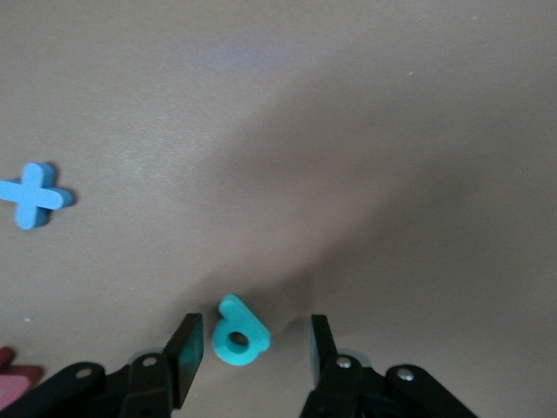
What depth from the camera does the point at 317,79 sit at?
5.77 inches

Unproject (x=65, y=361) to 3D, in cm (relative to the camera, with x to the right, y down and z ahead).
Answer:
(-10.9, 7.6, 16.8)

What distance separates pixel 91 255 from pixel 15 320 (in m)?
0.053

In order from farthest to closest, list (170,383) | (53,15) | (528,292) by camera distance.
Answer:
(528,292)
(53,15)
(170,383)

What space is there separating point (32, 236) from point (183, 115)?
3.63 inches

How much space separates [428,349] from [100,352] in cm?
16.5

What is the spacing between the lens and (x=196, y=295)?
16.3cm

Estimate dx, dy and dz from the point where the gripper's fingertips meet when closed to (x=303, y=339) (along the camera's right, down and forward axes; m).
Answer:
(0.022, 0.004, 0.004)

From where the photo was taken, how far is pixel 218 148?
0.497ft

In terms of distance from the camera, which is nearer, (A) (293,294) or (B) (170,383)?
(B) (170,383)

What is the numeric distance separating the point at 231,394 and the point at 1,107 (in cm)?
17.4

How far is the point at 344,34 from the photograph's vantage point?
14.4 centimetres

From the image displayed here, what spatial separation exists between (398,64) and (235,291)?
12.7 cm

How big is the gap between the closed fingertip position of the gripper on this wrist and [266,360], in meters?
0.017

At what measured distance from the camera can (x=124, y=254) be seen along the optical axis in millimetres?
159

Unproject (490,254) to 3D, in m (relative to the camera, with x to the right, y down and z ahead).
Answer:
(0.101, 0.021, 0.160)

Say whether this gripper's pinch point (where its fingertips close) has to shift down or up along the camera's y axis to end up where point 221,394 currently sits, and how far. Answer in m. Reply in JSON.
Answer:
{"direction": "down", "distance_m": 0.035}

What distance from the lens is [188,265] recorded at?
160 mm

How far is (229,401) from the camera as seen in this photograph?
173 mm

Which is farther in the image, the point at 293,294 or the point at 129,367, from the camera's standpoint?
the point at 293,294

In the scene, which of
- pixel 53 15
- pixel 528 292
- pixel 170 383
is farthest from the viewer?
pixel 528 292

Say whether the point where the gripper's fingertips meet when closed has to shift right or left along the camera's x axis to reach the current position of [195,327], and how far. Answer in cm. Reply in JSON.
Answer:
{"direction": "left", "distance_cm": 2.6}

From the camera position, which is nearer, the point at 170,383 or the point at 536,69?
the point at 170,383

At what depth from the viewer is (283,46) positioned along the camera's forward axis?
144mm

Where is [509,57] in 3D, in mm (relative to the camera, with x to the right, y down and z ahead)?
(100, -66, 145)

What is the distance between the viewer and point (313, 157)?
0.499 feet

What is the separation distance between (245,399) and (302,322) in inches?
2.04
